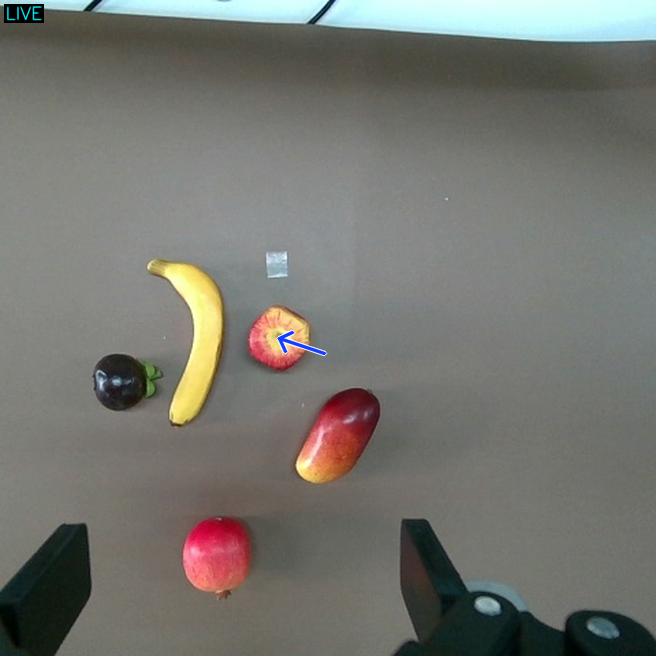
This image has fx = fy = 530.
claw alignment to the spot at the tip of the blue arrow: 1 centimeter to the right, then 2 centimeters up
